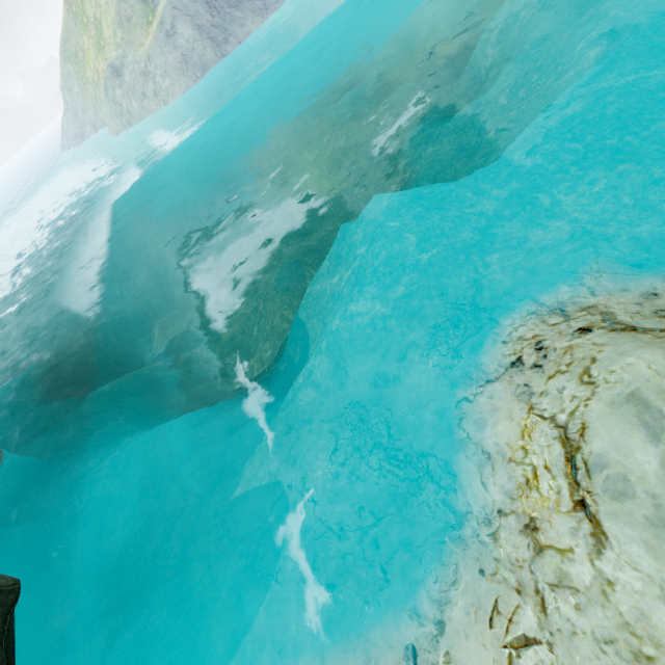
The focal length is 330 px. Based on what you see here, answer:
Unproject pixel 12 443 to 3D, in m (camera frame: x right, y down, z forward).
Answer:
(-14.19, 4.91, 14.77)

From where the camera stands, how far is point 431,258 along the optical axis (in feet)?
20.2

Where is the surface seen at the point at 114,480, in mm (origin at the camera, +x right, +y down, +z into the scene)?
(-5422, 3688, 8281)

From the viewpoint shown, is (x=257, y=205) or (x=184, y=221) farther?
(x=184, y=221)

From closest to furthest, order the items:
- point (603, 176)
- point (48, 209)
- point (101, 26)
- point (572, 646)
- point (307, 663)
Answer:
point (572, 646) < point (307, 663) < point (603, 176) < point (101, 26) < point (48, 209)

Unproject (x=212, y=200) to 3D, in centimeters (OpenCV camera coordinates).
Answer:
(-862, -952, 2389)

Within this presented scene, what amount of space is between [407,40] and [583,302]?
2449 cm

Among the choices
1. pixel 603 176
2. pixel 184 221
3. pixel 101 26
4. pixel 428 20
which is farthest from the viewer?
pixel 101 26

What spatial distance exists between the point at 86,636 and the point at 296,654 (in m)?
5.13

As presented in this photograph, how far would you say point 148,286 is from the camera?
27.5m

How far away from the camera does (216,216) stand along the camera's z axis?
24.1 meters

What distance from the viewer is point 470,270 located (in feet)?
18.5

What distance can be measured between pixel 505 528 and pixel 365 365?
9.83 ft

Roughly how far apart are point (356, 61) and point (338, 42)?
1.97 meters

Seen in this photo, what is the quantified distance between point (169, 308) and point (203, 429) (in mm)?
21061

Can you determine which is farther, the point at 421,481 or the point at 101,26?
the point at 101,26

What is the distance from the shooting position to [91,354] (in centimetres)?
2383

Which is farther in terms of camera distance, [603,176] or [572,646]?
[603,176]

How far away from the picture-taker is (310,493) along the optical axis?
502 centimetres

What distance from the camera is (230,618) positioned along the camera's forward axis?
14.9 ft

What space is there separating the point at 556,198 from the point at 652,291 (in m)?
2.42

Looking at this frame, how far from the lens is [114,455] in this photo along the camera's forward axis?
8867mm

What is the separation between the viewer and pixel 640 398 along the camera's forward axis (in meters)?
2.75
